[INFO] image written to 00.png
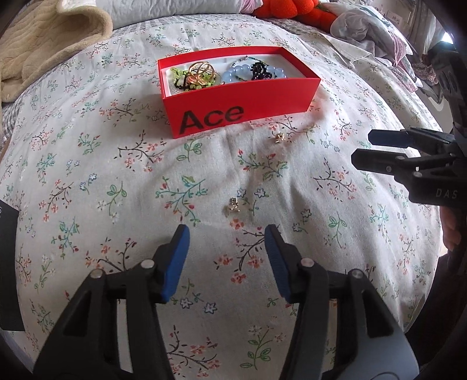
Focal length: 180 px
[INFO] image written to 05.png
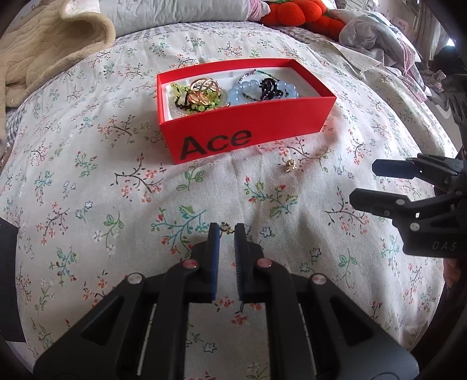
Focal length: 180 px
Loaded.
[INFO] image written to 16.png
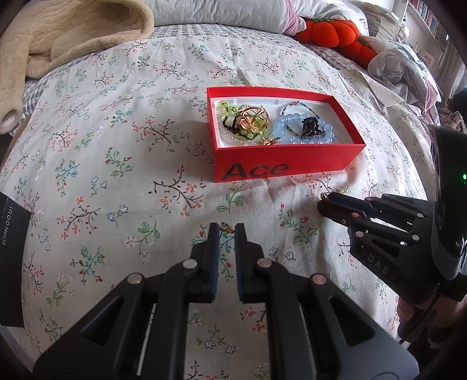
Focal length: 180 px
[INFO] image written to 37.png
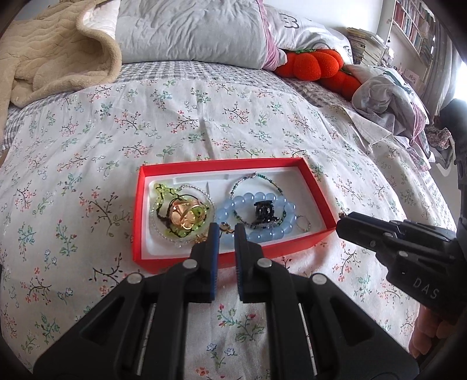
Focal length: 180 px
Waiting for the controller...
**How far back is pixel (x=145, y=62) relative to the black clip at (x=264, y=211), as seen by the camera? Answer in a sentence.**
The depth of pixel (x=145, y=62) exceeds that of the black clip at (x=264, y=211) by 34.5 centimetres.

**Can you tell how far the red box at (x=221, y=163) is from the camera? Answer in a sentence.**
Seen from the camera, the red box at (x=221, y=163) lies at a depth of 17.6 centimetres.

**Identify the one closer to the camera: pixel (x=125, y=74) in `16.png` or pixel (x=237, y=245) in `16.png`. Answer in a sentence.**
In the comparison between pixel (x=125, y=74) in `16.png` and pixel (x=237, y=245) in `16.png`, the closer to the camera is pixel (x=237, y=245) in `16.png`.

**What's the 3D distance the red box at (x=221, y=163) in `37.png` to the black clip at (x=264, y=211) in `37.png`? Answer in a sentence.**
The distance separating the red box at (x=221, y=163) in `37.png` and the black clip at (x=264, y=211) in `37.png` is roughly 6.3 centimetres.

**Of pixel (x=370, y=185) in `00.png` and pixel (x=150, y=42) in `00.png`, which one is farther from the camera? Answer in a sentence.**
Of the pair pixel (x=150, y=42) in `00.png` and pixel (x=370, y=185) in `00.png`, the one farther out is pixel (x=150, y=42) in `00.png`.

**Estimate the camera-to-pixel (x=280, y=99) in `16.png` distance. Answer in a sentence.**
The distance between the lens and pixel (x=280, y=99) in `16.png` is 19.7 centimetres.

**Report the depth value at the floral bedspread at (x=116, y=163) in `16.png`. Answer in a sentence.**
From the lens, the floral bedspread at (x=116, y=163) in `16.png` is about 17.8 centimetres away.

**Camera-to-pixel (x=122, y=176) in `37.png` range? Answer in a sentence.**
Pixel (x=122, y=176) in `37.png` appears at a camera distance of 20.8 centimetres.

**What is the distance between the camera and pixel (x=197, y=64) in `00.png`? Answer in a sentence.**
The camera sees pixel (x=197, y=64) in `00.png` at a depth of 18.4 centimetres.

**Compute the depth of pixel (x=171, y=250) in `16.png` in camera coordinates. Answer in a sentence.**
Pixel (x=171, y=250) in `16.png` sits 14.5 centimetres from the camera.

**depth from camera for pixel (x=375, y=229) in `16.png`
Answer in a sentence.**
Seen from the camera, pixel (x=375, y=229) in `16.png` lies at a depth of 9.3 centimetres.

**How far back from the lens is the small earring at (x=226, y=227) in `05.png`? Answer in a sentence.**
The small earring at (x=226, y=227) in `05.png` is at a depth of 14.1 centimetres.

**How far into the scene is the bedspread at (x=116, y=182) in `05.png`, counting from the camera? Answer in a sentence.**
The distance from the camera to the bedspread at (x=116, y=182) in `05.png` is 15.3 centimetres.

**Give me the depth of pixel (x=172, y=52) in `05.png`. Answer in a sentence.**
Pixel (x=172, y=52) in `05.png` appears at a camera distance of 29.1 centimetres.

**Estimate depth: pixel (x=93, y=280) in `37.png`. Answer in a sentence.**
Seen from the camera, pixel (x=93, y=280) in `37.png` lies at a depth of 12.1 centimetres.

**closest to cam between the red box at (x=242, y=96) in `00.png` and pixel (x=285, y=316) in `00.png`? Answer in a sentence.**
Out of the red box at (x=242, y=96) in `00.png` and pixel (x=285, y=316) in `00.png`, closest to the camera is pixel (x=285, y=316) in `00.png`.

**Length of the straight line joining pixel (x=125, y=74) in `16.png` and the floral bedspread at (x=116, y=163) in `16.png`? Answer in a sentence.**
A straight line from pixel (x=125, y=74) in `16.png` to the floral bedspread at (x=116, y=163) in `16.png` would be 26.2 centimetres long.

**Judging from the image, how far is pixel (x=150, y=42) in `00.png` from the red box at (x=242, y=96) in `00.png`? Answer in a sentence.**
In the real scene, pixel (x=150, y=42) in `00.png` and the red box at (x=242, y=96) in `00.png` are separated by 32.1 centimetres, point to point.

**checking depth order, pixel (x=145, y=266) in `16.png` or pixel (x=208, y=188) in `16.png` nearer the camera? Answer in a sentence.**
Of the two, pixel (x=145, y=266) in `16.png` and pixel (x=208, y=188) in `16.png`, the one nearest the camera is pixel (x=145, y=266) in `16.png`.

